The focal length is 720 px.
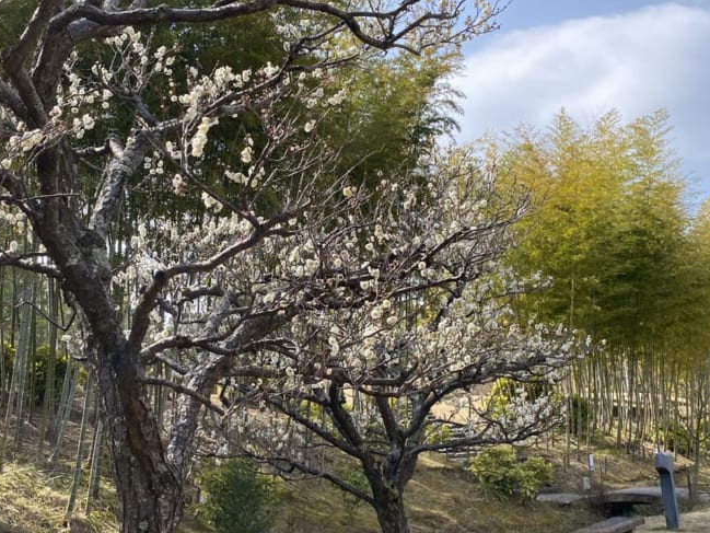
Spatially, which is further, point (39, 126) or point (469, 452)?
point (469, 452)

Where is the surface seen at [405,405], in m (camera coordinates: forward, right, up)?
(8.81, 0.60, -1.70)

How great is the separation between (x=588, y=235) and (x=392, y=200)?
6287 mm

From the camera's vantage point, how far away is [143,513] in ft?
9.14

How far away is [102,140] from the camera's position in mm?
6183

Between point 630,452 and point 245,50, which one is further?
point 630,452

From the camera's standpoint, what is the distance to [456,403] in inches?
285

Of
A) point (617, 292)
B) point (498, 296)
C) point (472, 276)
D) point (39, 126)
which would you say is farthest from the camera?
point (617, 292)

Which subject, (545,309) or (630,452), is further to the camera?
(630,452)

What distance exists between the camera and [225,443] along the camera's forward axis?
225 inches

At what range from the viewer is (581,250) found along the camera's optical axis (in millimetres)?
10671

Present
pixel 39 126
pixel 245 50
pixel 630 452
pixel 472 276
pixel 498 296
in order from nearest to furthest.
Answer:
pixel 39 126, pixel 472 276, pixel 245 50, pixel 498 296, pixel 630 452

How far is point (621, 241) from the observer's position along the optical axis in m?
11.0

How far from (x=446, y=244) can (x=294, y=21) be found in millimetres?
3129

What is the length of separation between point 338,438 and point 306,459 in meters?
3.50

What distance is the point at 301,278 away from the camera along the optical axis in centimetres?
291

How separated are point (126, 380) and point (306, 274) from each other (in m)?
0.97

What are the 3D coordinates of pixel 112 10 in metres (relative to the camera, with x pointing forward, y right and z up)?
(2.93, -1.01, 1.06)

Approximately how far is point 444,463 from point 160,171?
1057 centimetres

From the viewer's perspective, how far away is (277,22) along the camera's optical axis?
18.0 feet

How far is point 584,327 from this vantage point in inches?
472

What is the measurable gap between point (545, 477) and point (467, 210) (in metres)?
8.19

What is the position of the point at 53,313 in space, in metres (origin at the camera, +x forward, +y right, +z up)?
(8.55, -3.71, -0.58)
